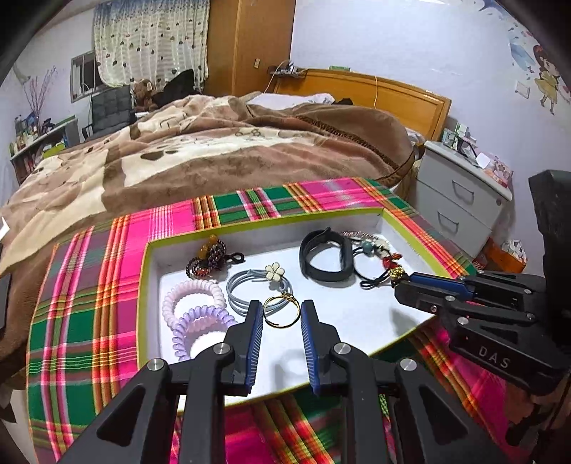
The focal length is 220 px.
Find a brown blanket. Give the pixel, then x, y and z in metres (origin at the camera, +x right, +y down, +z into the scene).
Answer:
(214, 150), at (-0.205, -0.297, 0.587)

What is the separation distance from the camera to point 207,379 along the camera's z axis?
0.06 m

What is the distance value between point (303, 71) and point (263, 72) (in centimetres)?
37.1

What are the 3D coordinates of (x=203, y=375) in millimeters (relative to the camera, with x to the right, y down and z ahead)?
(-26, 41, 60)

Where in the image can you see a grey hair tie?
(250, 282)

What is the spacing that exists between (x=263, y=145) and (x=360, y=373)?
72.5cm

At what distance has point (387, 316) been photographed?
18.1 cm

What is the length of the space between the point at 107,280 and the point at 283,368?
0.20 meters

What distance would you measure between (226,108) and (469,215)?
4.076 ft

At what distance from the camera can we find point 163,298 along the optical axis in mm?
176

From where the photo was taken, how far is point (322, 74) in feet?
4.03

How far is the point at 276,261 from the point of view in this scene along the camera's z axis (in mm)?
220

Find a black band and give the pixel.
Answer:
[325,255]

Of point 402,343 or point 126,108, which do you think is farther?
point 126,108

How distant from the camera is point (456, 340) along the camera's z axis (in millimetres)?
85

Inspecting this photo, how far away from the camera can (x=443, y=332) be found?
6.59 inches

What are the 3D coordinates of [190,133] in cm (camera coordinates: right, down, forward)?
(-39.5, -49.3, 78.0)

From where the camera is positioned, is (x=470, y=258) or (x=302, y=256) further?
(x=470, y=258)

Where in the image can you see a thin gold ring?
(282,313)

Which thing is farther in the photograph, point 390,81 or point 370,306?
point 390,81

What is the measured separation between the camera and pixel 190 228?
249 mm

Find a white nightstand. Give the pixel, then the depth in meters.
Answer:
[460, 200], 0.609 meters
